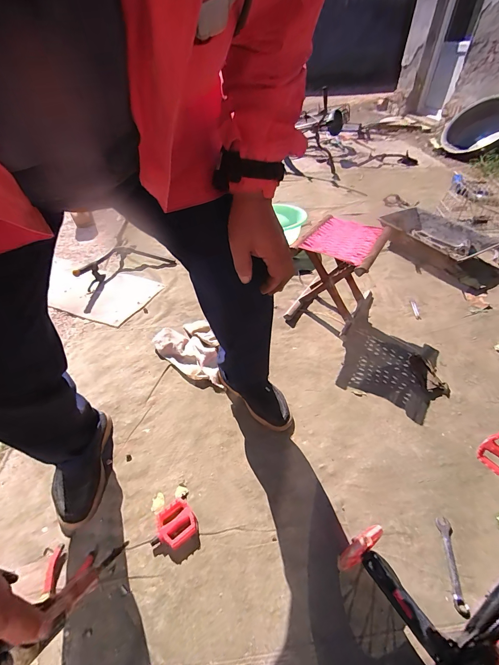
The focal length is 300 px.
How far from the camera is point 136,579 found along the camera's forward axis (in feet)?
1.95

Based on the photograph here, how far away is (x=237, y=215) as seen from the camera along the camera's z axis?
0.41 m

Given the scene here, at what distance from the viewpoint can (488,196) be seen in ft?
5.40

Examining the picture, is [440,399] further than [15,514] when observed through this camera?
Yes

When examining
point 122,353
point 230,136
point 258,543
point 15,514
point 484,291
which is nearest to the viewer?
point 230,136

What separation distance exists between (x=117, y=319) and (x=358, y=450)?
3.070ft

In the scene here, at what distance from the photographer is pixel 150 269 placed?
4.597 ft

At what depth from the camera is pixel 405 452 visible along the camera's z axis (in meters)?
0.74

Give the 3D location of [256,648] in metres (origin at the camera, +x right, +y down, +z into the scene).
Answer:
(0.012, 0.534, 0.516)

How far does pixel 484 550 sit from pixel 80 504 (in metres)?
0.83

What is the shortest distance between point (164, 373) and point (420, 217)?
1543 mm

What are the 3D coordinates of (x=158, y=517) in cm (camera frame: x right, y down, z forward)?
(-19.7, 39.9, 66.1)

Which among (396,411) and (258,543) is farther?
(396,411)

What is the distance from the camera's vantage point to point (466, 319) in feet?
3.46

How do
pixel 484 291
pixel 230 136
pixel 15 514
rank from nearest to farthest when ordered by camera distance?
1. pixel 230 136
2. pixel 15 514
3. pixel 484 291

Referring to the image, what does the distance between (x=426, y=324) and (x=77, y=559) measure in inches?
47.17

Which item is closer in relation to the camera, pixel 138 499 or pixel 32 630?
pixel 32 630

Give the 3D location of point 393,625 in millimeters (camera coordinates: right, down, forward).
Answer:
(255, 518, 533)

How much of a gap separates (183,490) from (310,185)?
217.2 cm

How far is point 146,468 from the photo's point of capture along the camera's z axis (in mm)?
747

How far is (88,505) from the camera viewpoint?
67.1 centimetres

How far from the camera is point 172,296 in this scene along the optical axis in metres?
1.25

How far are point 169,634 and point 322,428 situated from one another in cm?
51.0
